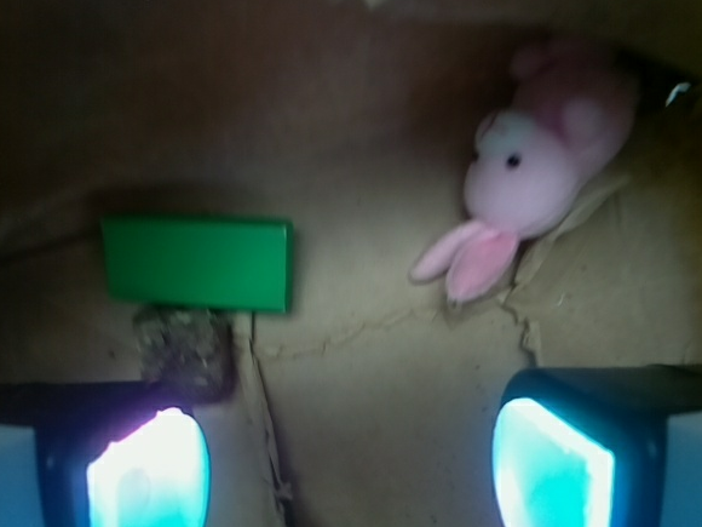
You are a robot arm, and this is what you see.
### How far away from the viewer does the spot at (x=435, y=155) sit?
175 mm

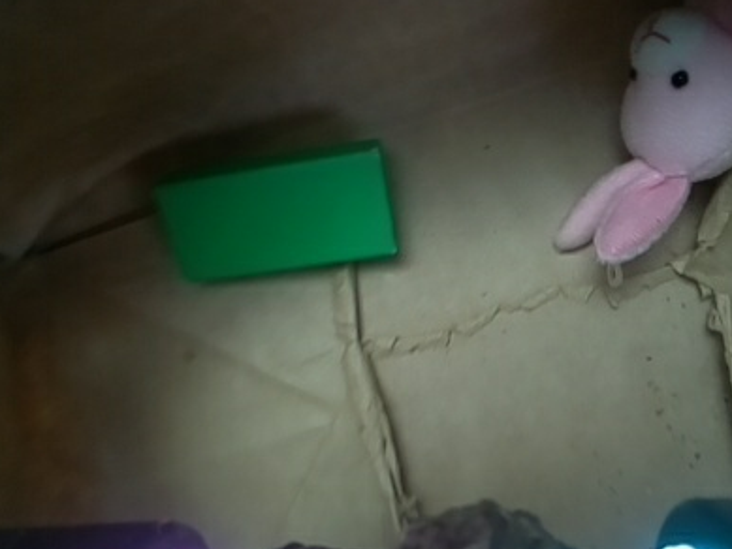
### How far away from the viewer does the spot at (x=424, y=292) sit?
208 mm

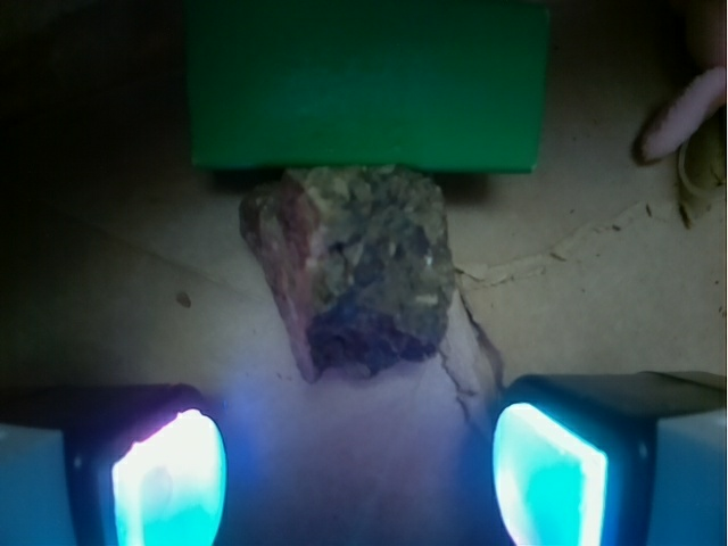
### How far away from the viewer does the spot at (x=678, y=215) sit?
95 mm

